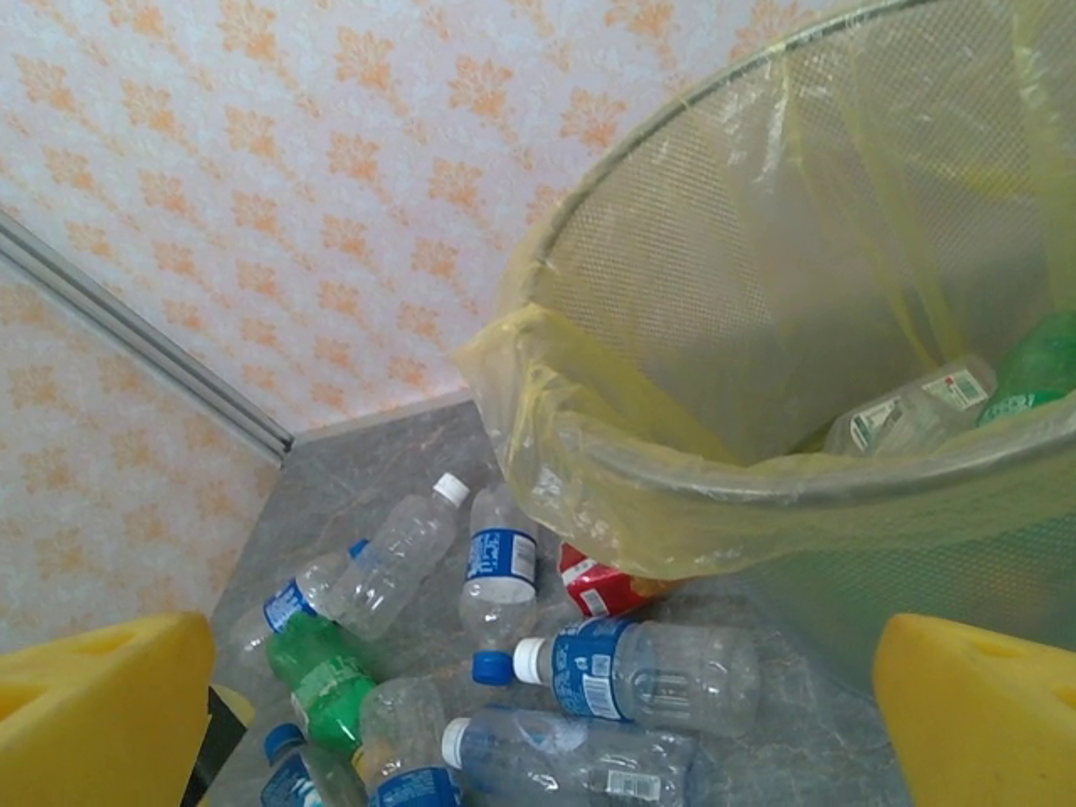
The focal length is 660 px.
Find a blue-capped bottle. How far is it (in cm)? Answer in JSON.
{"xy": [498, 606], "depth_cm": 50.5}
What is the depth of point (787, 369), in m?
0.430
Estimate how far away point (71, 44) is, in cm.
55.4
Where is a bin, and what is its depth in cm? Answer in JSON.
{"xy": [834, 222], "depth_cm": 36.4}
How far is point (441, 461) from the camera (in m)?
0.724
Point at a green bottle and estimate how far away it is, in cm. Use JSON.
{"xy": [311, 656], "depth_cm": 55.2}
